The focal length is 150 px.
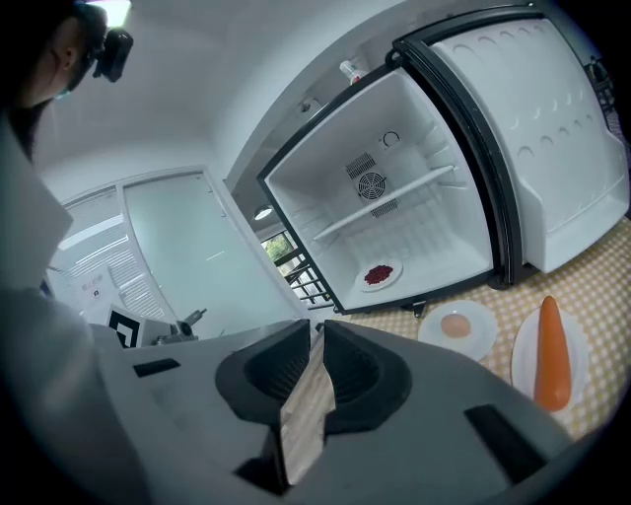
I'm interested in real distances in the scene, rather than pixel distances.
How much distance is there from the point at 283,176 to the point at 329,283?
312 millimetres

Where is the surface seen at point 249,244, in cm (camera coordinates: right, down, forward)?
(-71.7, -4.1, 152.5)

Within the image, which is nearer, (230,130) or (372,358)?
(372,358)

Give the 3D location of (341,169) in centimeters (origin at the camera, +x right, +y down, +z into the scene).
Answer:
(8.3, -26.1, 45.6)

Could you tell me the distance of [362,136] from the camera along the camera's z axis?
355 mm

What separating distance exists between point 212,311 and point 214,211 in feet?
3.267

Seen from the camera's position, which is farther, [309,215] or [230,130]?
[230,130]

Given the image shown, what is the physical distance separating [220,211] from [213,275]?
0.700 metres

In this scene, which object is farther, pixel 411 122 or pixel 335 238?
pixel 335 238

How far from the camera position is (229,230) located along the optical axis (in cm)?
144.1

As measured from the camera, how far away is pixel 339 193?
1.618ft

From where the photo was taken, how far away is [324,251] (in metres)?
0.425

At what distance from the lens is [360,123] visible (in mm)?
283

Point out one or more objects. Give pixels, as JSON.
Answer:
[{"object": "carrot", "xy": [550, 350]}]

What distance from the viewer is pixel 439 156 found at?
0.763 feet

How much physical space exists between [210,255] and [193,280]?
0.904 feet

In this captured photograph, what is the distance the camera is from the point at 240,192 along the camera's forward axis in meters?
3.136

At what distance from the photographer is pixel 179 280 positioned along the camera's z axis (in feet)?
3.106
